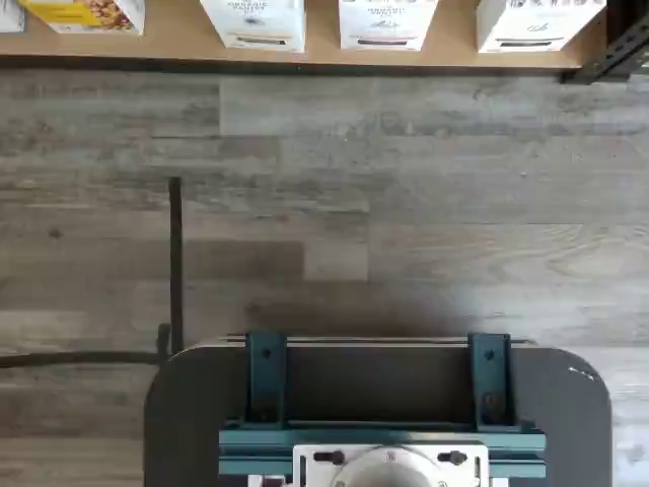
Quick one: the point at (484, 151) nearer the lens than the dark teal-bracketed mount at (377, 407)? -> no
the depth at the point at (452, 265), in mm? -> 979 millimetres
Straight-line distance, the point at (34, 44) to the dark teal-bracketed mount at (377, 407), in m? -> 0.745 metres
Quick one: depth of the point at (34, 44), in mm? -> 929 millimetres
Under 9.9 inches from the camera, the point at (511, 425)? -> no
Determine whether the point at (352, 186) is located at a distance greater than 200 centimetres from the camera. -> no
